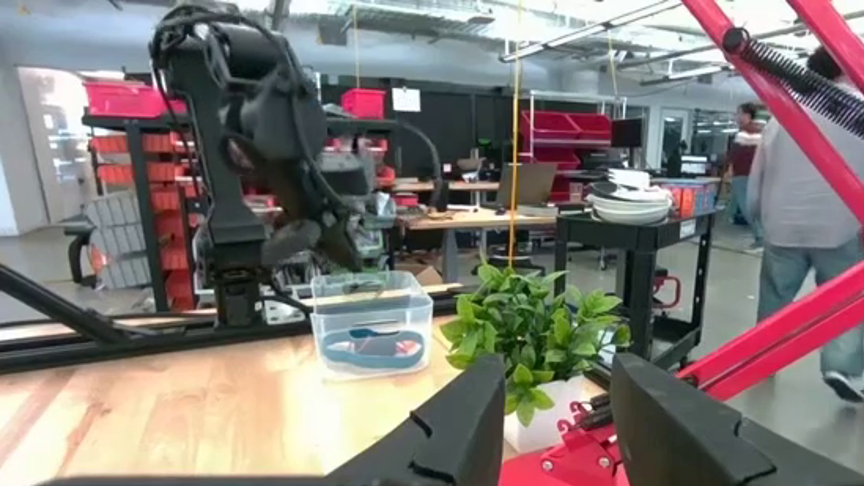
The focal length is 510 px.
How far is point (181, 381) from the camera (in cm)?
54.7
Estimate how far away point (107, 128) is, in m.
2.202
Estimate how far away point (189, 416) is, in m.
0.478
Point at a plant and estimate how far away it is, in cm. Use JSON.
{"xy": [551, 337], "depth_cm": 39.2}
